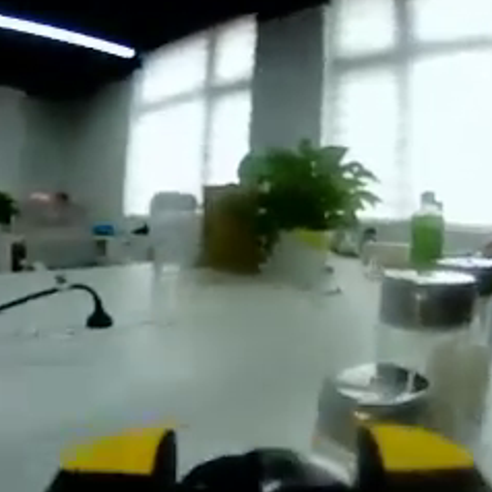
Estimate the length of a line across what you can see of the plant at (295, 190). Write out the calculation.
Physical size ~ 29.9 cm
Edge pixels: (256, 201), (366, 171)
Size in the image = sqrt((366 - 256)**2 + (201 - 171)**2) = 114 px
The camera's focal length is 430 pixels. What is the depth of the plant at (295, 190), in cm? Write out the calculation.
Distance from the camera = focal length * physical size / size in the image = 430 * 29.9 / 114 = 112.8 cm
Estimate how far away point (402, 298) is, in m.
0.214
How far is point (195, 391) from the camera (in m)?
0.354
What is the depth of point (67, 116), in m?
5.245
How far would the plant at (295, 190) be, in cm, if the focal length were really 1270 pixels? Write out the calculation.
Distance from the camera = focal length * physical size / size in the image = 1270 * 29.9 / 114 = 333.1 cm
